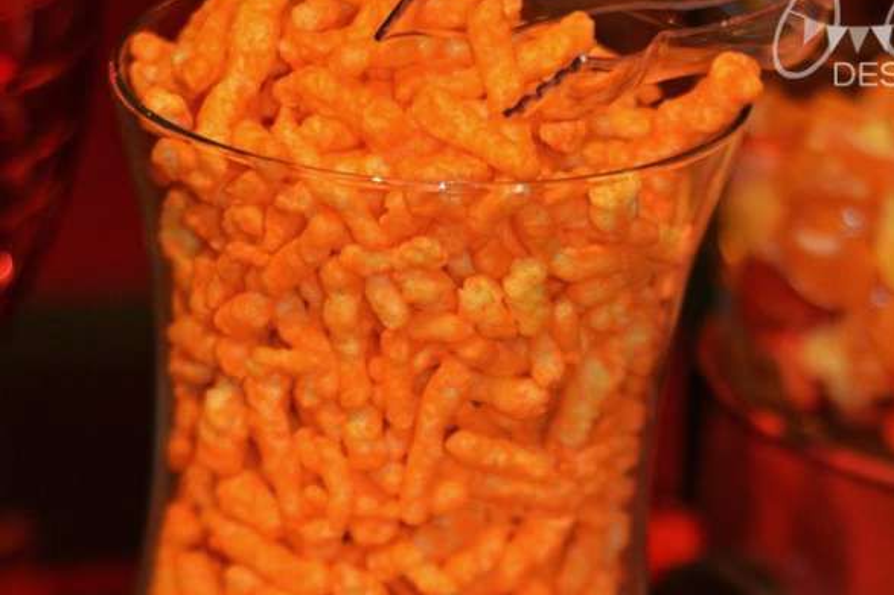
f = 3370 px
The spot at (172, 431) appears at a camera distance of 93.0 centimeters.
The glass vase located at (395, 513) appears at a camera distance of 89.2 centimeters.
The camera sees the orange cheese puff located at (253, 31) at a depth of 86.7 centimeters.
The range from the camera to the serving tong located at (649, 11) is 89.6 centimeters.
